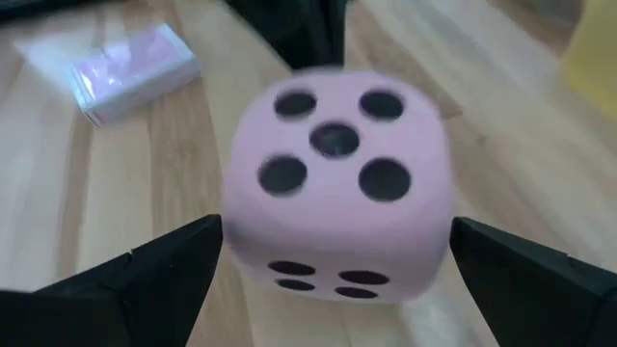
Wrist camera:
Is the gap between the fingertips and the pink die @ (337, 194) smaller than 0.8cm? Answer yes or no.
no
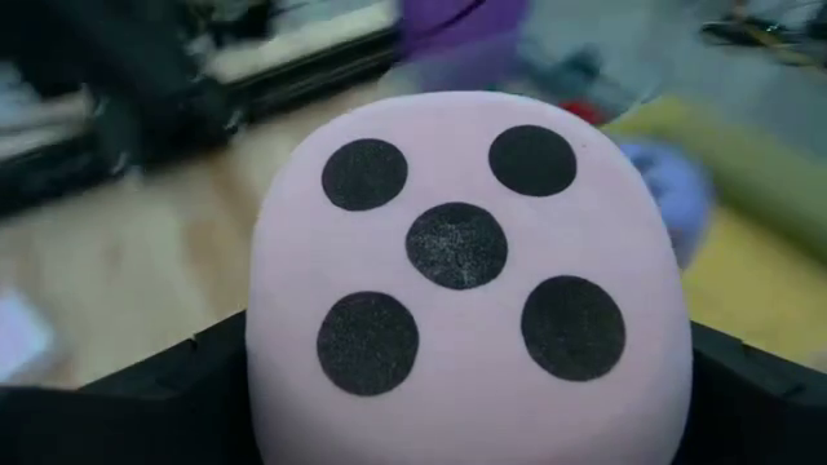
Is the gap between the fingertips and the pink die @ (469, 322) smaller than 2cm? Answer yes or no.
no
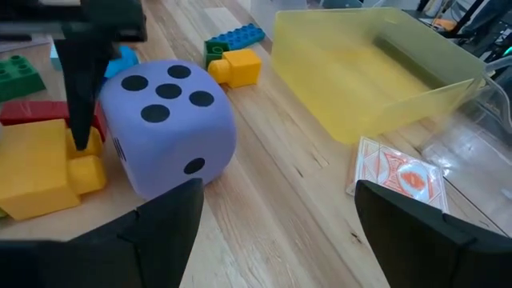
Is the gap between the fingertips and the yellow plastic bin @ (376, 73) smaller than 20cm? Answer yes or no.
no
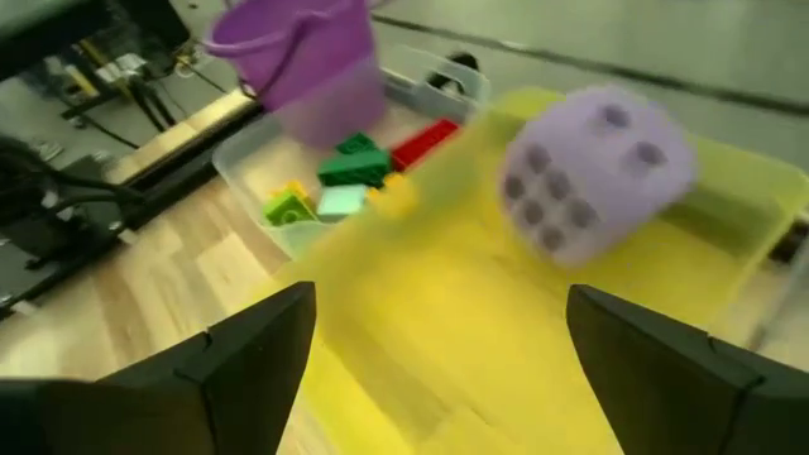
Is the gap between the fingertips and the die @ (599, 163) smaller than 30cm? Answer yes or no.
yes
